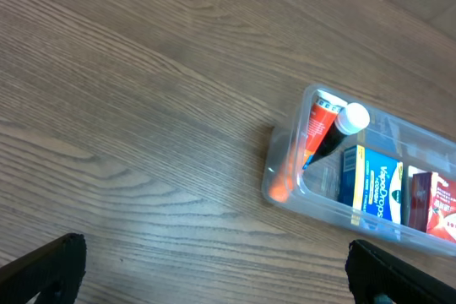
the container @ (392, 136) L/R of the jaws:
Right.
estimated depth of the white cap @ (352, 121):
0.290 metres.
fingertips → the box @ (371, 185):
0.347 metres.
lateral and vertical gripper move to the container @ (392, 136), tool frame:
0.231 metres right; 0.065 metres down.
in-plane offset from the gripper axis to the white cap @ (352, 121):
0.146 metres right; 0.026 metres down.
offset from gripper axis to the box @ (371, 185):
0.211 metres right; 0.131 metres down.
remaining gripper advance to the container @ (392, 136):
0.259 metres.
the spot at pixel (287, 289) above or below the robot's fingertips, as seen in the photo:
Below.
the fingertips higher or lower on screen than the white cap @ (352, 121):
Lower.
